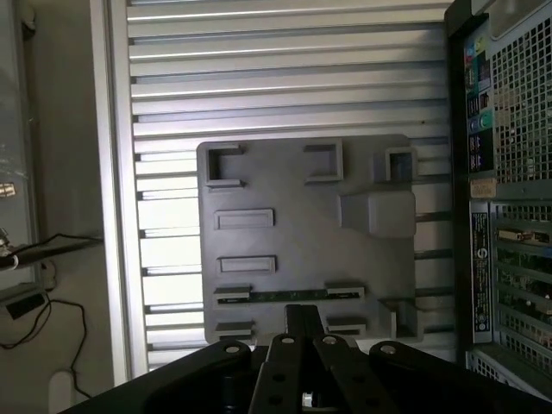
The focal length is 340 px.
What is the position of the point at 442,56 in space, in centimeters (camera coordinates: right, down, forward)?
(17.4, -16.0, 34.9)

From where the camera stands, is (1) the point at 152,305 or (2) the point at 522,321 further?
(1) the point at 152,305

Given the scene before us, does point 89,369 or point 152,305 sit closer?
point 152,305

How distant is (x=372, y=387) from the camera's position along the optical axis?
0.08 meters

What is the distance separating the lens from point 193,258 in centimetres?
35.2

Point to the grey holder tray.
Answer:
(302, 215)

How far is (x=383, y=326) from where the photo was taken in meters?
0.33

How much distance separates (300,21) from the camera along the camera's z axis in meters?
0.35

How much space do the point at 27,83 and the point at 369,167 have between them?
133.7cm

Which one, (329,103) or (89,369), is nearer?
(329,103)

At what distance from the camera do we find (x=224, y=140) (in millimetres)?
351

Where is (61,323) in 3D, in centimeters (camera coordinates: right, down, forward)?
(-76.5, 40.1, 120.1)

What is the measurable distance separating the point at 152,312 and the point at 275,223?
0.16 metres

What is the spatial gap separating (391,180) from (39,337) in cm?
138.8

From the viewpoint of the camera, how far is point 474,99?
31.8 cm

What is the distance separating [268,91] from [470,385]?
1.052 feet

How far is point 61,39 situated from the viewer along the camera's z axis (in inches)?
46.13

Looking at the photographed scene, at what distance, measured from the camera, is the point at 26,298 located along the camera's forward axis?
1.17 m
